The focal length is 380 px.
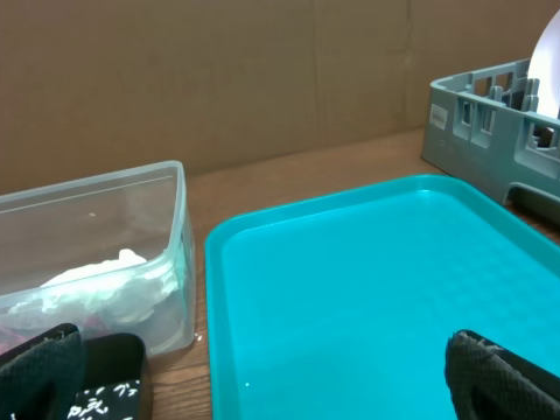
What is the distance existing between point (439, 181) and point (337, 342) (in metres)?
0.255

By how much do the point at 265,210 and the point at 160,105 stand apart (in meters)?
0.249

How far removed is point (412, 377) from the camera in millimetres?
259

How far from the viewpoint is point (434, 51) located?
583 mm

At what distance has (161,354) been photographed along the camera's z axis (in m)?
0.298

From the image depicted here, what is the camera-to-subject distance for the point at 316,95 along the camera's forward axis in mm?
582

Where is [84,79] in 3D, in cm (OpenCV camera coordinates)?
(-27.7, -18.4, 52.5)

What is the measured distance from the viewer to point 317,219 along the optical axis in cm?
44.0

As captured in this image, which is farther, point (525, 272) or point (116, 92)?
point (116, 92)

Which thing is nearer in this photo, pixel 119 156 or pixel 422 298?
pixel 422 298

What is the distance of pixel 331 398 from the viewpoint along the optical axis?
0.835 feet

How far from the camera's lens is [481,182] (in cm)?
44.3

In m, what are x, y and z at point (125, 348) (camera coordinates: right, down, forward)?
(-0.113, 0.101, 0.271)

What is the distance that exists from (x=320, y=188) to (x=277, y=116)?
151 mm

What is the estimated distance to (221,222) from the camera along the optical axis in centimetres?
47.3

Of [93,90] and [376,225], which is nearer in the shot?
[376,225]

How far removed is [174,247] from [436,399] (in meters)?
0.200
